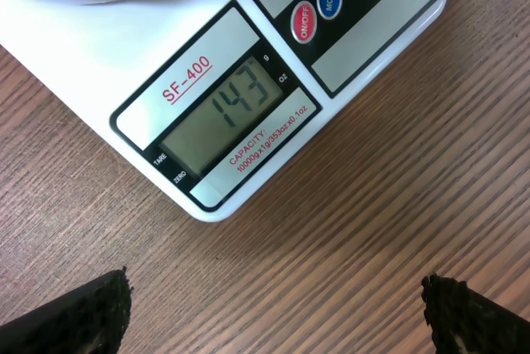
the display located at (243, 96) vert. offset from the tool axis, wrist cam (mm; count down as positive): -45
the display located at (243, 96) lateral offset from jaws (mm; positive means right): -17
